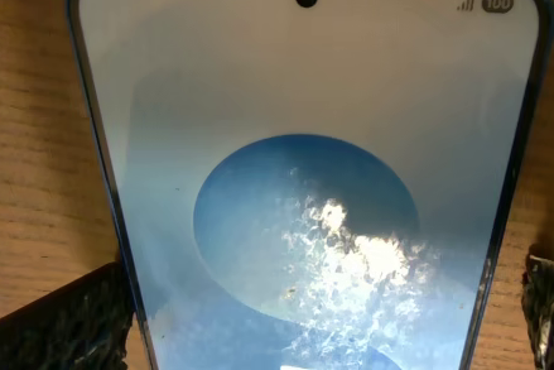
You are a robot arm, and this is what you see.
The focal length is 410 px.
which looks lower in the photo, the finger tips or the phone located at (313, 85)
the finger tips

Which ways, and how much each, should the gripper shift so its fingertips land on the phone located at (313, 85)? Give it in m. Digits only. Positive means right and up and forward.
(-0.003, 0.051, -0.006)

